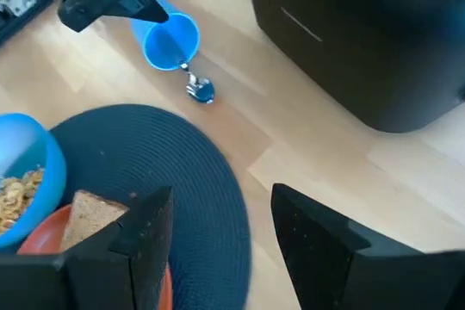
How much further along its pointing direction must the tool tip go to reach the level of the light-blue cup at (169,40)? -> 334 millimeters forward.
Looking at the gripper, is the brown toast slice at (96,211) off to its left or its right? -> Pretty sure it's left.
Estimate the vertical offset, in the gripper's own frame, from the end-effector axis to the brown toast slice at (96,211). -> Shift 108 millimeters down.
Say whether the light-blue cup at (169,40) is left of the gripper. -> Yes
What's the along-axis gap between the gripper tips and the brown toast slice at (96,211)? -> About 164 millimeters along the axis.
